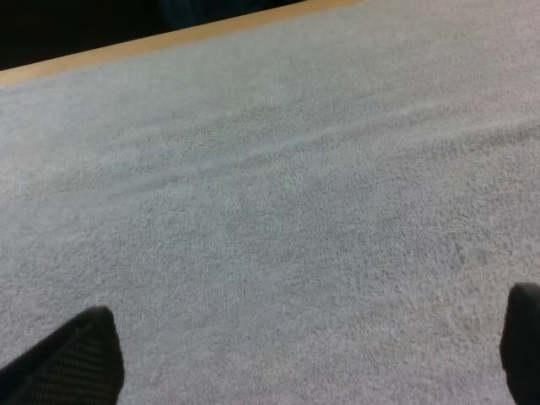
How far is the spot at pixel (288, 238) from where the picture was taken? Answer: 39.9 centimetres or so.
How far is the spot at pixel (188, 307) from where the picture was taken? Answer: 36.5 centimetres or so.
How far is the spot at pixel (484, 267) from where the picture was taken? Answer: 36.3 centimetres or so.
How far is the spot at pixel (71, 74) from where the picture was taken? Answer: 59.3 centimetres or so.
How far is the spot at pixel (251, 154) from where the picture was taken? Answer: 46.9 centimetres or so.
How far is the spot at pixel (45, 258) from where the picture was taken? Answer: 41.0 centimetres or so.
